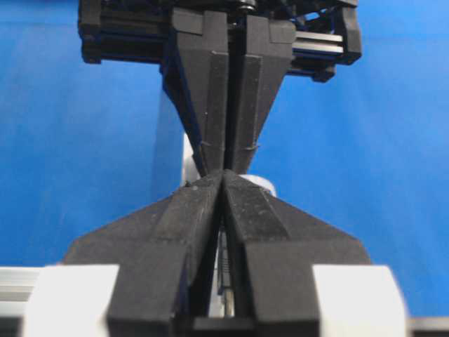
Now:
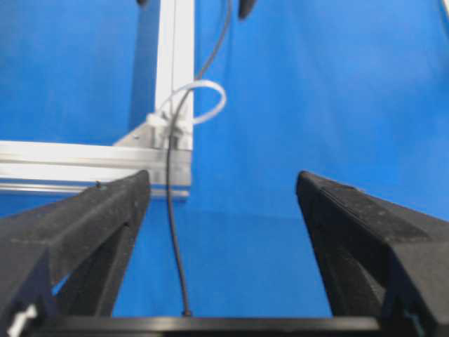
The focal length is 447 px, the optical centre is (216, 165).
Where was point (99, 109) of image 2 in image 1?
[107, 209]
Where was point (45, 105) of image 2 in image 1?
[37, 207]
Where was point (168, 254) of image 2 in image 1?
out of view
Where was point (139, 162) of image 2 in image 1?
hidden
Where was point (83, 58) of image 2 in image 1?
[91, 142]
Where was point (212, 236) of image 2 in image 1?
out of view
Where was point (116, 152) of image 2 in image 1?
hidden
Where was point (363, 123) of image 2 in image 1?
out of view
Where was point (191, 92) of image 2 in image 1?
hidden
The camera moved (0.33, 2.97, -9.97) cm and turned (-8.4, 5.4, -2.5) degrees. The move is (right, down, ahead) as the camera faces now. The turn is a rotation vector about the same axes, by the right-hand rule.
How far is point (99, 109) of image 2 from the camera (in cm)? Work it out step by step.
Match in image 1: (107, 209)
Lens distortion: small
With the camera's turn undone = (107, 209) rotated by (8.4, -5.4, 2.5) degrees = (61, 138)
Disparity in x = 61 - 99 = -38 px
Pixels from centre = 61 - 216 = -155 px
Depth = (focal length × move right - pixels from centre × move ahead) / disparity = (447 × 0.33 - (-155) × (-9.97)) / (-38) = (147.51 - 1545.35) / (-38) = -1397.84 / (-38) = 36.8 cm
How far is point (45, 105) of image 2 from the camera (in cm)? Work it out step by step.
Match in image 1: (37, 207)
Lens distortion: small
With the camera's turn undone = (37, 207) rotated by (8.4, -5.4, 2.5) degrees = (-14, 133)
Disparity in x = -14 - 45 = -59 px
Pixels from centre = -14 - 216 = -230 px
Depth = (focal length × move right - pixels from centre × move ahead) / disparity = (447 × 0.33 - (-230) × (-9.97)) / (-59) = (147.51 - 2293.1) / (-59) = -2145.59 / (-59) = 36.4 cm
